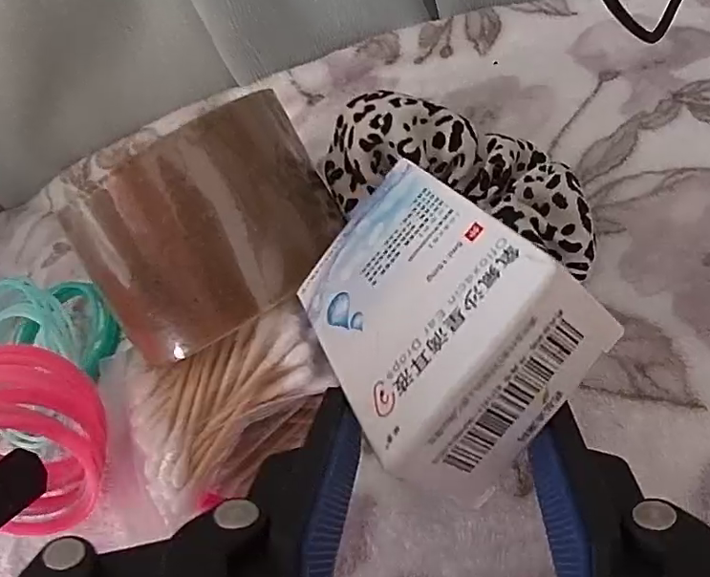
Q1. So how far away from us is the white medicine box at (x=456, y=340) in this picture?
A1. 9.6 centimetres.

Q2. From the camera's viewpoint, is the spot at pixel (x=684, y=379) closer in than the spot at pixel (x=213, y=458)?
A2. Yes.

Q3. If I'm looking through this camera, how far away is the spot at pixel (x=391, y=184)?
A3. The camera is 13.8 centimetres from the spot at pixel (x=391, y=184).

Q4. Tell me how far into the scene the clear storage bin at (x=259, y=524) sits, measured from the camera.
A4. I don't see a clear storage bin.

